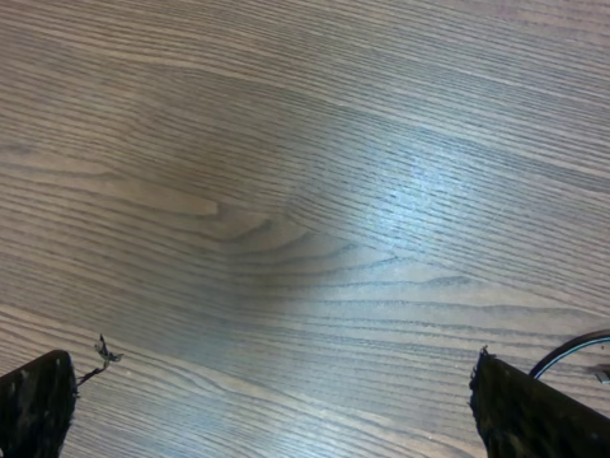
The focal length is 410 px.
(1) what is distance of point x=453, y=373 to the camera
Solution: 30.9 cm
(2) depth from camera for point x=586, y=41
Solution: 28.6 cm
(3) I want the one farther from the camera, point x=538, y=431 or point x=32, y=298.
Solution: point x=32, y=298
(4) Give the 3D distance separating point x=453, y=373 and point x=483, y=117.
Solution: 18.4 cm
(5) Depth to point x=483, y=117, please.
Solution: 29.1 cm
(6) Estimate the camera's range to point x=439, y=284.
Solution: 30.2 cm
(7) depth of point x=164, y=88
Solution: 28.8 cm
